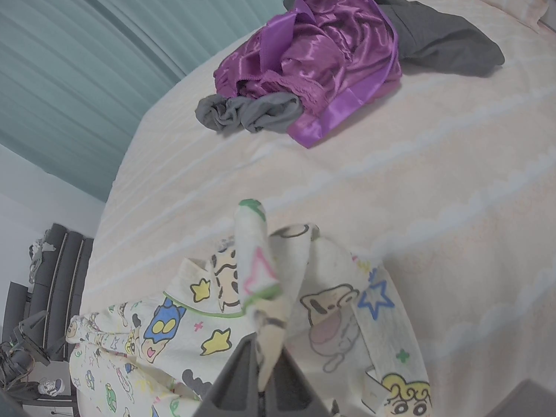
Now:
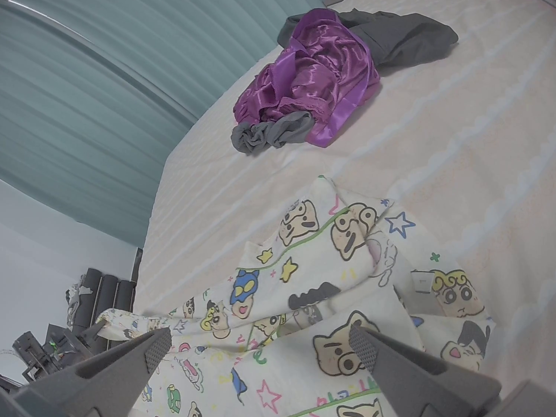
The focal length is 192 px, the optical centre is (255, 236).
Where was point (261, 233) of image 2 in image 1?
[208, 245]
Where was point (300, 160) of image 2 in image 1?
[273, 158]
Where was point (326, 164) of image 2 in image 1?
[303, 174]
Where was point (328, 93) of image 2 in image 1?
[329, 77]
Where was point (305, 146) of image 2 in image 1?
[284, 140]
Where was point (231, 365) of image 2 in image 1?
[151, 402]
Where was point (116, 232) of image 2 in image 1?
[85, 187]
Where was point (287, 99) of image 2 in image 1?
[272, 74]
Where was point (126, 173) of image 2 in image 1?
[101, 124]
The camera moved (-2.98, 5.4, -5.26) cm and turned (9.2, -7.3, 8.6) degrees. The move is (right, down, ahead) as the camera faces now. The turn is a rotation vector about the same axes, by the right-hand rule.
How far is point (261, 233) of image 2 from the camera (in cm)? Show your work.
In image 1: (208, 245)
Lens distortion: small
With the camera's turn undone = (208, 245) rotated by (-9.2, 7.3, -8.6) degrees = (237, 281)
Shift in y = 281 - 233 = 48 px
Pixels from centre = 281 - 236 = 45 px
Depth = (focal length · move down - pixels from centre · move ahead) / shift = (192 · 5.4 - 45 · (-5.26)) / 48 = (1036.8 - (-236.7)) / 48 = 1273.5 / 48 = 26.5 cm
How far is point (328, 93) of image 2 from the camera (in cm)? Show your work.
In image 1: (329, 77)
Lens distortion: too large to triangulate
Depth ≈ 21.9 cm
